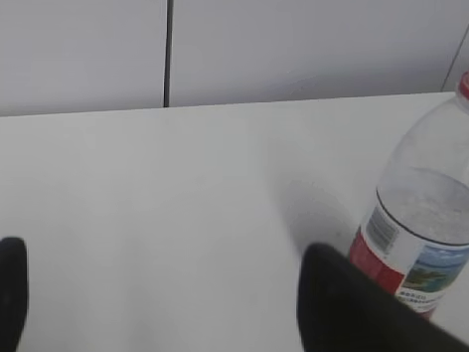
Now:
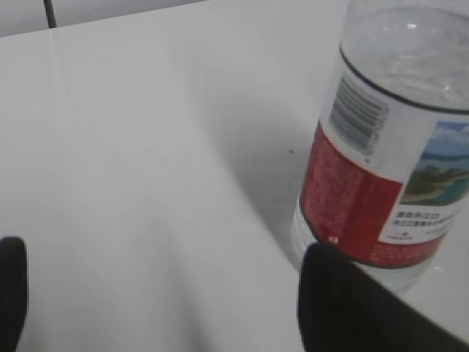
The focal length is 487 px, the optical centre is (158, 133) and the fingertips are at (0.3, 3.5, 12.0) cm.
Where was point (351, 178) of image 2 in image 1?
[375, 265]
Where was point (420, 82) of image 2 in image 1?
[417, 222]
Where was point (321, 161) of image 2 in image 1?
[358, 251]
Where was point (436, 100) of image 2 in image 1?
[425, 234]
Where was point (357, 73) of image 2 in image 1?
[384, 208]
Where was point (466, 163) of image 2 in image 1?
[441, 270]
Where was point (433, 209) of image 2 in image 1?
[422, 293]
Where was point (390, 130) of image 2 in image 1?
[398, 244]
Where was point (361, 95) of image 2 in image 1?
[385, 220]
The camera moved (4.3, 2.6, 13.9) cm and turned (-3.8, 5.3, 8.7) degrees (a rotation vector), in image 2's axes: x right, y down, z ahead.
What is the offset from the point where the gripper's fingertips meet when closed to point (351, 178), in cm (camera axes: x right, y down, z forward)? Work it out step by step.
Match in image 1: (375, 265)
Lens distortion: small, but the point shifts too little to triangulate reliably
Depth: about 18.3 cm
Right of the camera = (x - centre x) * depth / focal length = (351 - 158) * 18.3 / 487 = 7.3 cm
Down from the camera = (y - centre y) * depth / focal length = (178 - 133) * 18.3 / 487 = 1.7 cm
Offset = (right, down, depth) - fingertips = (7.3, 1.7, 18.3) - (0.3, 3.5, 12.0) = (7.0, -1.8, 6.3) cm
Between the fingers? no
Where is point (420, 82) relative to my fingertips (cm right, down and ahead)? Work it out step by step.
Match in image 1: (417, 222)
Lens distortion: small
Without the rotation = (417, 222) rotated by (3.8, -5.3, -8.7) degrees = (368, 151)
Disparity in y = 151 - 82 = 69 px
Pixels from centre = 151 - 133 = 18 px
Depth = (focal length * move down - pixels from centre * move ahead) / disparity = (487 * 2.6 - 18 * 13.9) / 69 = (1266.2 - 250.2) / 69 = 1016 / 69 = 14.7 cm
Right of the camera = (x - centre x) * depth / focal length = (420 - 158) * 14.7 / 487 = 7.9 cm
Down from the camera = (y - centre y) * depth / focal length = (82 - 133) * 14.7 / 487 = -1.5 cm
Offset = (right, down, depth) - fingertips = (7.9, -1.5, 14.7) - (0.3, 3.5, 12.0) = (7.6, -5.0, 2.7) cm
Between the fingers? no
